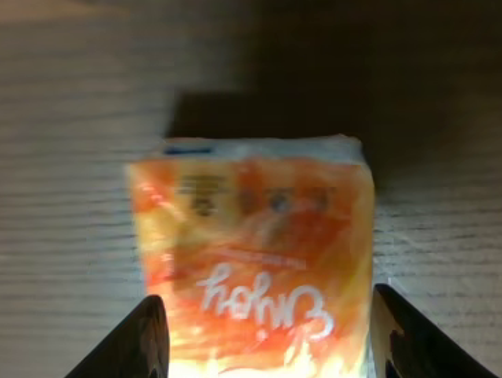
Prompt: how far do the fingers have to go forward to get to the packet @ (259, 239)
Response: I'd say 7 mm.

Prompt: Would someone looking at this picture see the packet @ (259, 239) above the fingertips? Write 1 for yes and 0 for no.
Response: 1.

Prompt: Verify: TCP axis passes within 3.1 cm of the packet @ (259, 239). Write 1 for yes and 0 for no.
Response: 1

